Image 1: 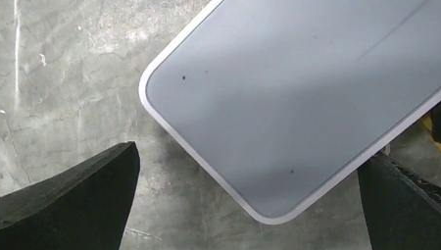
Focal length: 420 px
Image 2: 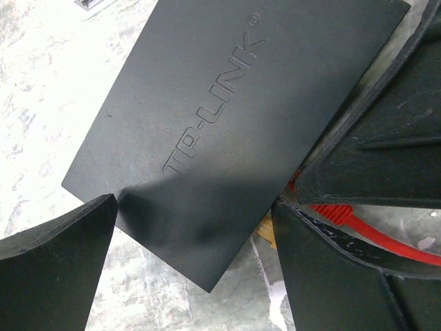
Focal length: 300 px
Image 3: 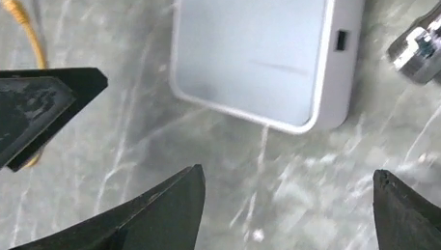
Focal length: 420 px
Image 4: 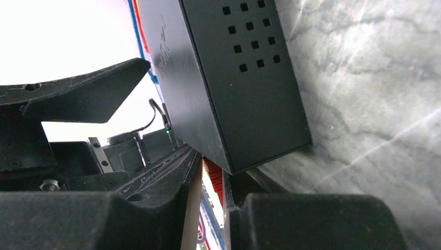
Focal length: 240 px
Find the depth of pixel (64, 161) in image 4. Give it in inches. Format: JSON {"value_in": 7.5}
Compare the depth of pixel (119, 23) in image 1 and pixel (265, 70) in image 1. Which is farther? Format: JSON {"value": "pixel (119, 23) in image 1"}
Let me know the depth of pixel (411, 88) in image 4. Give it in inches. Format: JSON {"value_in": 1.5}
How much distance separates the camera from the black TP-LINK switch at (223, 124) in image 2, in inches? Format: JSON {"value_in": 5.6}
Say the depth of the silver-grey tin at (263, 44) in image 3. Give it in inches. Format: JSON {"value_in": 7.3}
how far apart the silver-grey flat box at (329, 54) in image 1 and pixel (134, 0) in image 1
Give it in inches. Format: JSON {"value_in": 2.9}
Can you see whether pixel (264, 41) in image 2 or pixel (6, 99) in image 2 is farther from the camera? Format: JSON {"value": "pixel (6, 99) in image 2"}
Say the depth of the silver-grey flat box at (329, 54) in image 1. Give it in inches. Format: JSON {"value_in": 4.9}
